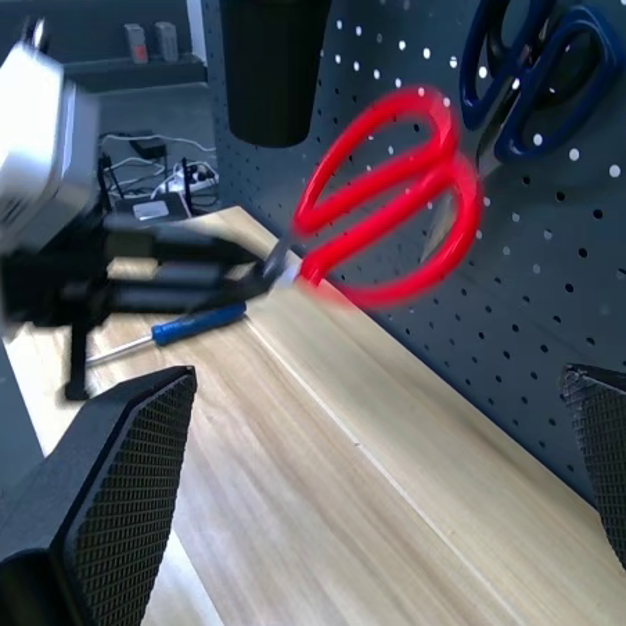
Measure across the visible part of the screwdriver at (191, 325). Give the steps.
Physical size ≈ 12.0 cm
Edge pixels: (112, 349), (245, 310)
Apparent size = √((245 - 112)² + (349 - 310)²) = 139 px
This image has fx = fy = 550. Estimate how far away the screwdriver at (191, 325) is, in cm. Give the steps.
Depth = focal length × physical size / apparent size = 550 × 12.0 / 139 = 47.5 cm
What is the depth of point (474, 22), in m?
0.278
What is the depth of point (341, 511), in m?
0.353
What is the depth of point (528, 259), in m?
0.321
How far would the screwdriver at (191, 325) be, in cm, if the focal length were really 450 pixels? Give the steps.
Depth = focal length × physical size / apparent size = 450 × 12.0 / 139 = 38.8 cm
